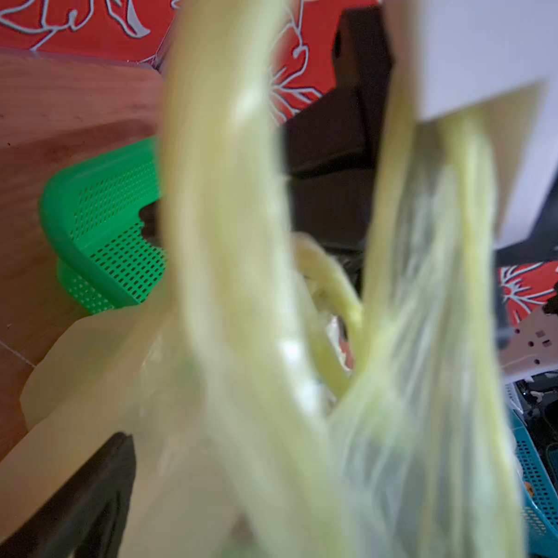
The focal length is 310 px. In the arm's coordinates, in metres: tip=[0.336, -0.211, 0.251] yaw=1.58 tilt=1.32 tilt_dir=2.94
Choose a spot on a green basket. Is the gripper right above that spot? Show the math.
Green basket: at (101, 187)
Going straight down, the gripper lands at: (50, 535)
Offset right in the picture: about -0.080 m, ignoring height (the point only appears right of the landing spot because of the viewpoint)
Offset up in the picture: about 0.253 m
Picture right, in the arm's axes = (cos(yaw), sin(yaw)) = (cos(1.58), sin(1.58)) = (-0.009, 1.000)
Picture up, in the arm's axes = (-sin(yaw), cos(yaw)) = (-1.000, -0.009)
Move = offset right * picture right + offset up * picture up = -0.080 * (-0.009, 1.000) + 0.253 * (-1.000, -0.009) = (-0.252, -0.082) m
Target = tip + move = (0.336, -0.211) + (-0.252, -0.082) = (0.084, -0.293) m
Distance to move = sqrt((-0.252)^2 + (-0.082)^2) = 0.265 m
Lined up (within 0.02 m)? 0.265 >= 0.02, so no
